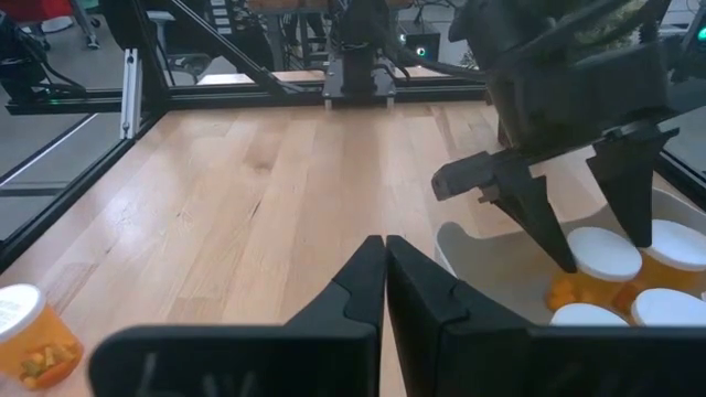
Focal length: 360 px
Q: Say whether the surface at 690,314 is located less than 4.2 inches from the camera that shot this.
A: No.
Q: Is the distance from the camera to the surface at 588,315 greater than the distance to the surface at 404,315?
A: Yes.
Q: I'm wondering how far the surface at 690,314 is from the surface at 118,175.
A: About 23 inches.
Q: Camera-to-surface at 207,102 range?
A: About 25 inches.
